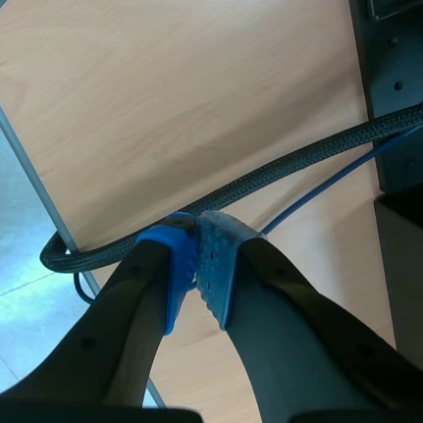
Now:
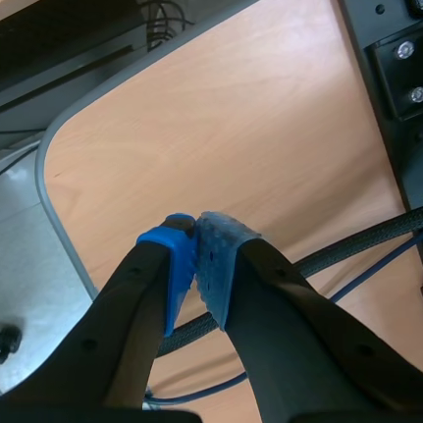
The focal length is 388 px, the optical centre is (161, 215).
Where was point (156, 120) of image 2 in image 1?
[114, 3]
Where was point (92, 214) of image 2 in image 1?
[43, 111]
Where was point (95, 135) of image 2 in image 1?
[44, 18]
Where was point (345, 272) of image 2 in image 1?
[304, 182]
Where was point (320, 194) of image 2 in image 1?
[286, 100]
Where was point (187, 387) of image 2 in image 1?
hidden
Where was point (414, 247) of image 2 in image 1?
[373, 159]
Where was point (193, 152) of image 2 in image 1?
[155, 45]
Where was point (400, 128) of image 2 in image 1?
[375, 29]
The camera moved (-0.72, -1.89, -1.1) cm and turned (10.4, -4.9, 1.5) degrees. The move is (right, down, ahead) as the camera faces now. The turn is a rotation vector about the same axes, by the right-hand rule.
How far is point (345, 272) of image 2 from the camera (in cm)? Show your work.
Match in image 1: (304, 182)
Lens distortion: small
Corrected for the turn = (304, 182) rotated by (-10.4, 4.9, -1.5) degrees = (343, 248)
Shift in y = 248 - 272 = -24 px
Pixels from centre = 248 - 215 = 33 px
Depth = (focal length * move down - pixels from centre * move ahead) / shift = (388 * (-1.89) - 33 * (-1.1)) / (-24) = (-733.32 - (-36.3)) / (-24) = -697.02 / (-24) = 29.0 cm
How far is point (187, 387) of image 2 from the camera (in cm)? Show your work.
Match in image 1: hidden, so can't triangulate
Depth by eye: about 31.6 cm
